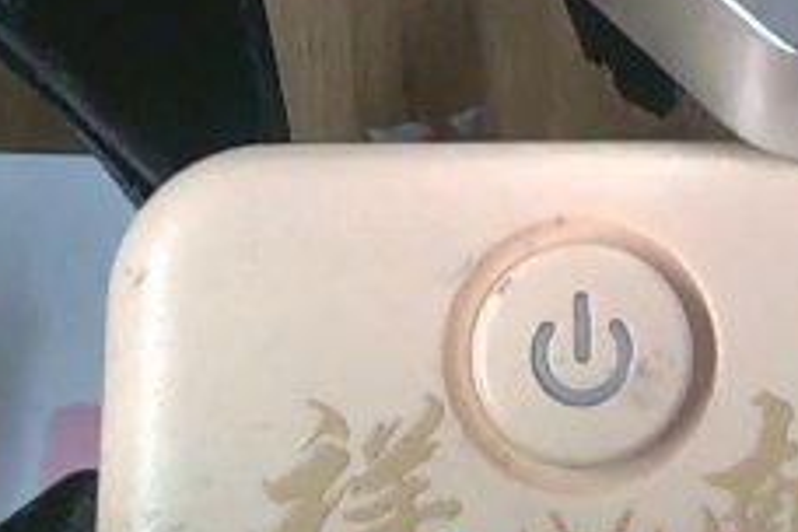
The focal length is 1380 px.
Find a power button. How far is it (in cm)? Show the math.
Pixel: (582, 348)
Edges: (474, 357), (694, 357)
Size in pixels = 694 - 474 = 220 px
Real size ≈ 1.3 cm
Depth = focal length * real size / size in pixels = 1380 * 1.3 / 220 = 8.2 cm
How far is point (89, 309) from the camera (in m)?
0.172
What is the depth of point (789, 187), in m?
0.083
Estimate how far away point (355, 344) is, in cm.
7.9
